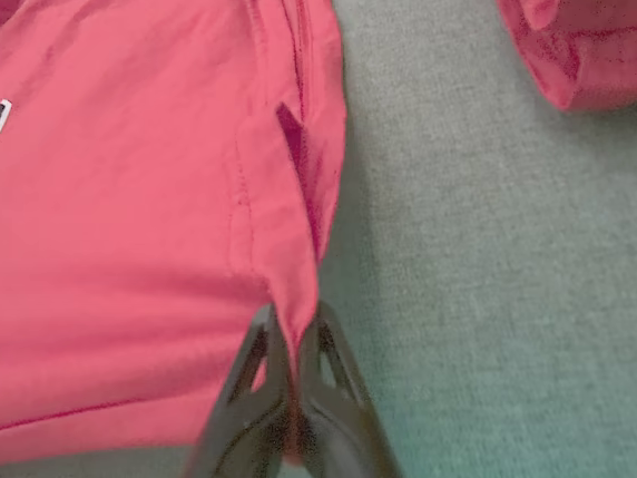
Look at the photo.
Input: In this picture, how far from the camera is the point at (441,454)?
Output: 12.9 centimeters
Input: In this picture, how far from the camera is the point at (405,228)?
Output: 16.4 centimeters
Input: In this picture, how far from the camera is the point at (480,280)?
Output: 15.0 centimeters
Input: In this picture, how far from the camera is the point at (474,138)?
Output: 17.6 centimeters
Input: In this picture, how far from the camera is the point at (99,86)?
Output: 23.4 centimeters
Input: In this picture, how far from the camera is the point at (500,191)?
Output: 16.3 centimeters
